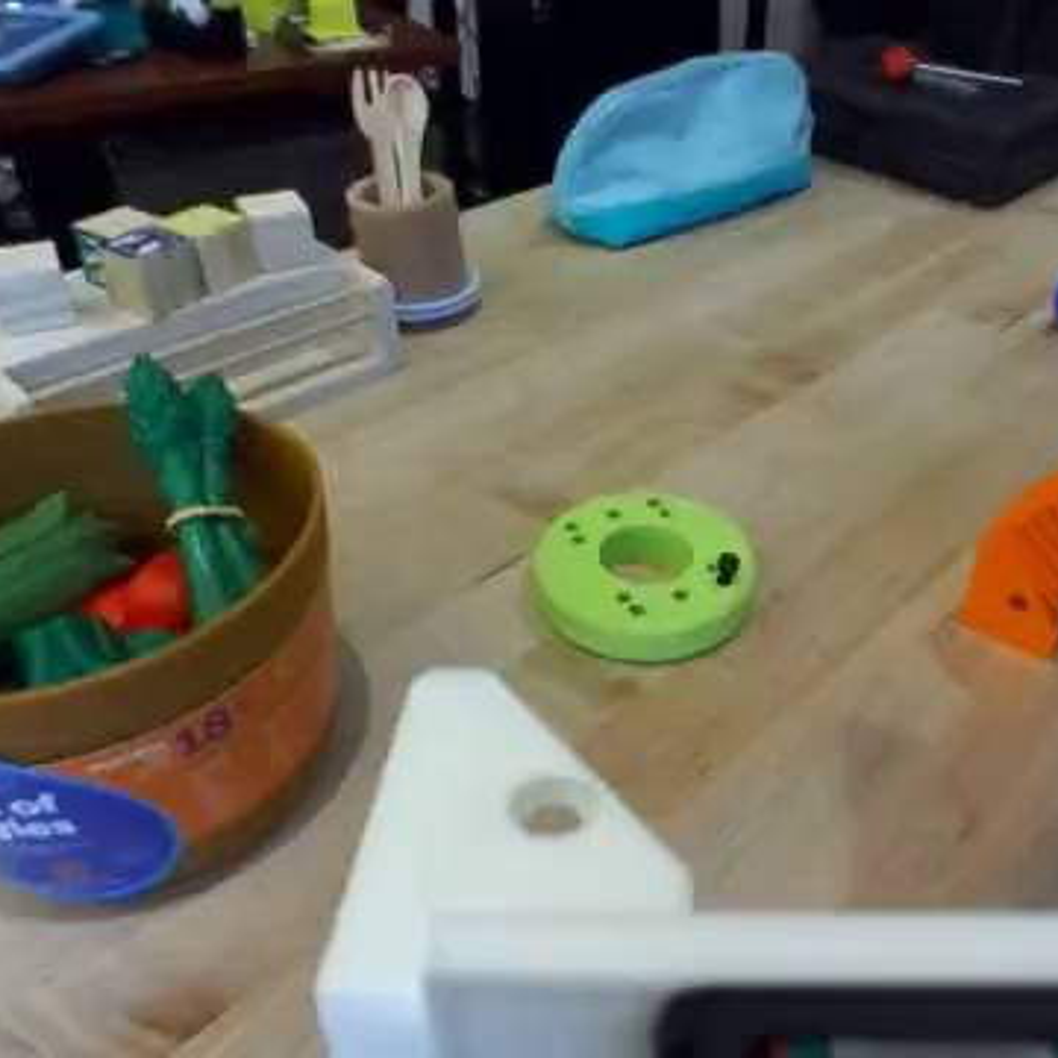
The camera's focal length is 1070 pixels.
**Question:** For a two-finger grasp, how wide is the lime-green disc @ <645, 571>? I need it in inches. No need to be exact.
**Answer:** About 3 in across.

